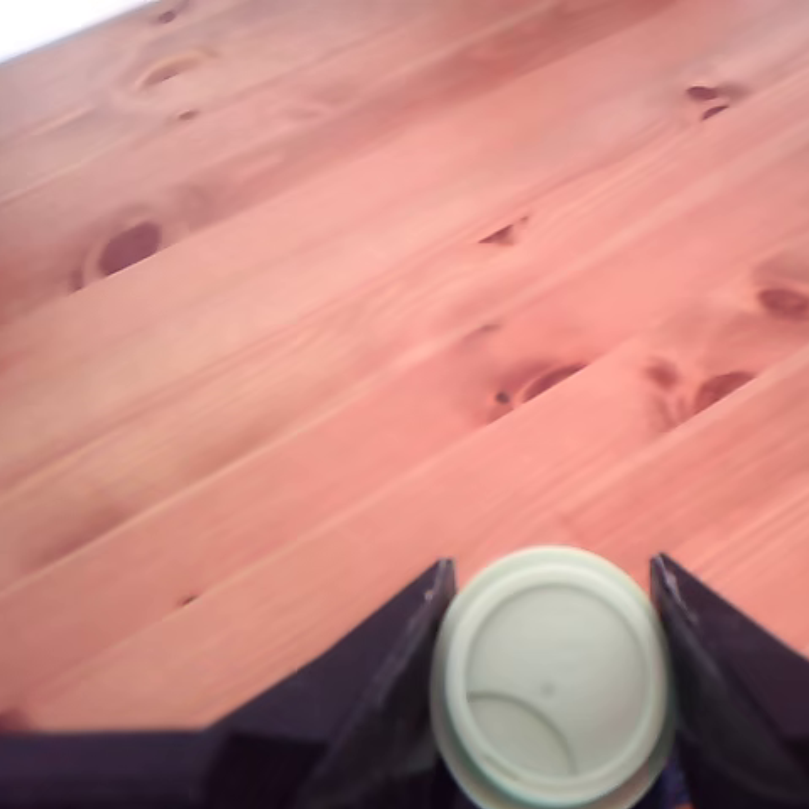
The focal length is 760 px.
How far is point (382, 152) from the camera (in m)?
0.42
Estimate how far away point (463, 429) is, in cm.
32.2
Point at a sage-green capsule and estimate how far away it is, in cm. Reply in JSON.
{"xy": [551, 674], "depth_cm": 10.7}
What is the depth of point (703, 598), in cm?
10.8
